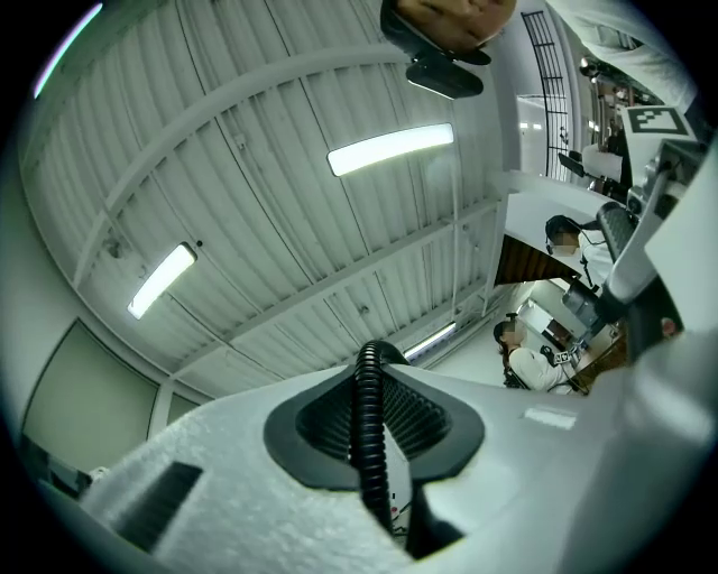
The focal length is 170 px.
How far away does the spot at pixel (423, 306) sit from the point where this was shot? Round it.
10 feet.
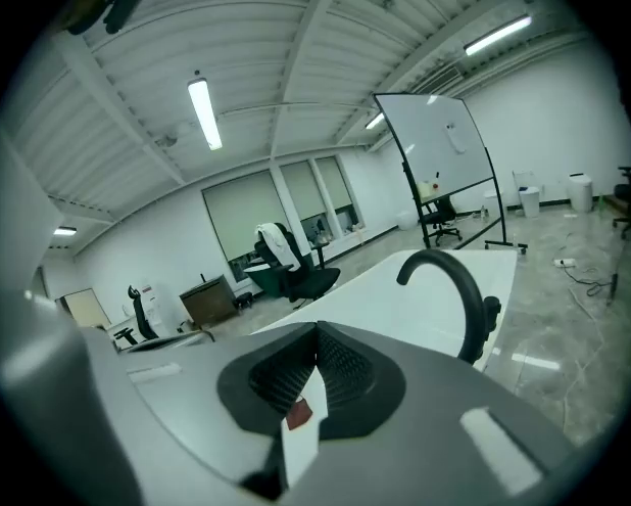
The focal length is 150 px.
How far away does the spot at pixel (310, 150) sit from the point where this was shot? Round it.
12 feet.
